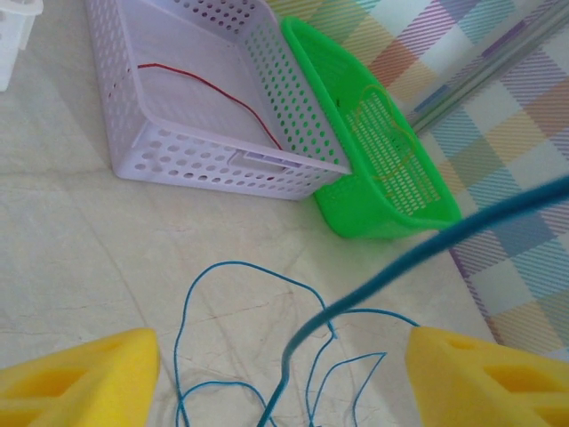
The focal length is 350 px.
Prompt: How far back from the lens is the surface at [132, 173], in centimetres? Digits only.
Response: 28.7

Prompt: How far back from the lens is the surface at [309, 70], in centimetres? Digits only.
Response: 45.3

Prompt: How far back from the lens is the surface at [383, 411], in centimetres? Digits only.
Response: 34.5

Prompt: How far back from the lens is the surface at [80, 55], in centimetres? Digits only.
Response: 33.8

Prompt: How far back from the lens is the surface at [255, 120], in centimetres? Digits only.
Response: 48.2

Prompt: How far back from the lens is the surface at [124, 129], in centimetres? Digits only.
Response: 26.6

